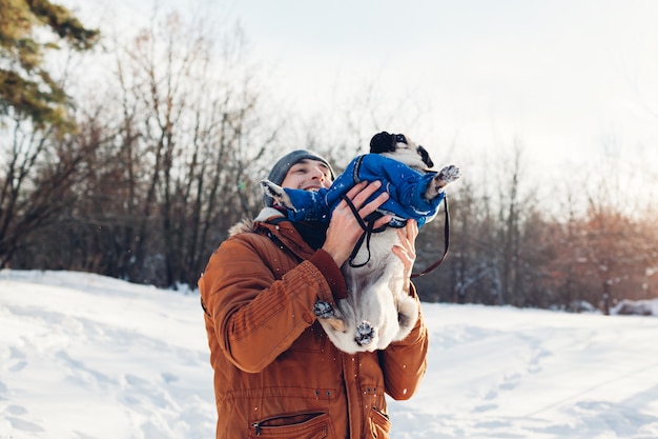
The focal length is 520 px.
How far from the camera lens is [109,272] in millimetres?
21000

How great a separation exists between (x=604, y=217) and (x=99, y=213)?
28.0 metres

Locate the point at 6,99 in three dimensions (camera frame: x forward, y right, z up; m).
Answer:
(8.03, -4.94, 1.84)

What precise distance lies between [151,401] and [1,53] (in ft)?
19.8

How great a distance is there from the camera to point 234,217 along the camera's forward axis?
23.8m

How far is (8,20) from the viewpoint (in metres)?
7.38

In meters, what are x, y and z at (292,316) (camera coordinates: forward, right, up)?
(1.55, -0.11, -0.29)

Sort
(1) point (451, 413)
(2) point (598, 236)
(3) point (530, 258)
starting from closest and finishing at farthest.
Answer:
1. (1) point (451, 413)
2. (2) point (598, 236)
3. (3) point (530, 258)

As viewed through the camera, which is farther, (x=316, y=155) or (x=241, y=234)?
(x=316, y=155)

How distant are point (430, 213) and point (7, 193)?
58.8ft

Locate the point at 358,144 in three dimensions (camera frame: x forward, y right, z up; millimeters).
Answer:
(21547, 1231, 3068)

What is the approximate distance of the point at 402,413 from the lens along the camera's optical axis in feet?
17.5

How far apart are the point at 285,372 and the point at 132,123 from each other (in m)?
19.0

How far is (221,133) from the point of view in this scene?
20594 millimetres

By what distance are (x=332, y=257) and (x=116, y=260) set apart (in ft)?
70.1

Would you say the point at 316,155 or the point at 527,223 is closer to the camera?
the point at 316,155

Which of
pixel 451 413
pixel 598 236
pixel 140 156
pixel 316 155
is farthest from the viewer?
pixel 598 236

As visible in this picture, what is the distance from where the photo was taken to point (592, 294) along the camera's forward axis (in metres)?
33.9

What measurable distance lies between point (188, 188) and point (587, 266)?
76.3ft

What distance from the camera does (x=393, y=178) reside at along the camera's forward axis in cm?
202

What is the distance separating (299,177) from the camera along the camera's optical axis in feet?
8.23

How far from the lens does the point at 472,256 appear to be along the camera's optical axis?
108 feet
